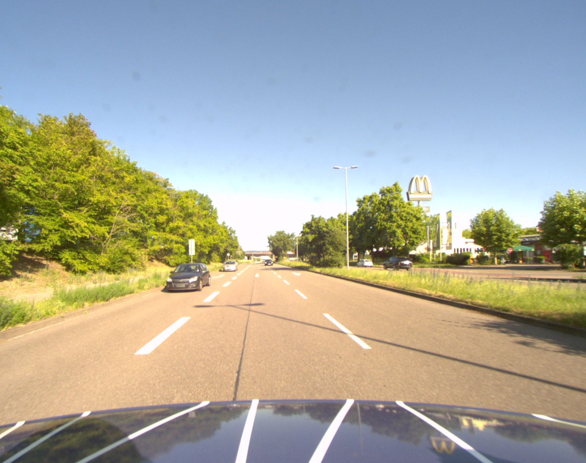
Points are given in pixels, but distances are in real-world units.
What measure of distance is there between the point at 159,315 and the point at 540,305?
398 inches

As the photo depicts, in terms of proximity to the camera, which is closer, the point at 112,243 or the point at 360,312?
the point at 360,312

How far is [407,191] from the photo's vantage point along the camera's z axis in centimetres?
6990

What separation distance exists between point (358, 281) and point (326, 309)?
26.1 feet

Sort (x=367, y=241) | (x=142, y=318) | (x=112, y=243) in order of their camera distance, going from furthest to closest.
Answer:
(x=367, y=241)
(x=112, y=243)
(x=142, y=318)

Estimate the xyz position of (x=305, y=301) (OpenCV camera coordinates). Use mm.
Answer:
(432, 2626, 10460)

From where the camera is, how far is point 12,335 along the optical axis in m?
5.21

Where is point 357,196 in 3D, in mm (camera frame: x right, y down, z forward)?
(14977, -8019, 71565)

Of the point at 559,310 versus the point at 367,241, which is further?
the point at 367,241

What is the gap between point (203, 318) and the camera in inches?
301

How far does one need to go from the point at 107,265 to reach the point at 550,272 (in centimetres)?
3890

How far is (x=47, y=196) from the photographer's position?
15.7 m

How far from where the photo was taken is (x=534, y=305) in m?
7.58

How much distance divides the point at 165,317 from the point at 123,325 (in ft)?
3.99

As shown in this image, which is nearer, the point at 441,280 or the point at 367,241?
the point at 441,280

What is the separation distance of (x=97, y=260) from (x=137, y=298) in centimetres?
923

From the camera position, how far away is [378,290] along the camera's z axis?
13.1 m

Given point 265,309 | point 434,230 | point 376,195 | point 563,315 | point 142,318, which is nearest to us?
point 563,315

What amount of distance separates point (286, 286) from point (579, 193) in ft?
116

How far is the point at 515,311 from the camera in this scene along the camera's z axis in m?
7.10

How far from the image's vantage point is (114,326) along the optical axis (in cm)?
676

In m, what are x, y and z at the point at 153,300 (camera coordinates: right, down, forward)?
(-6.07, 2.97, 11.25)

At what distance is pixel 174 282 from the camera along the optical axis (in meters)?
12.9
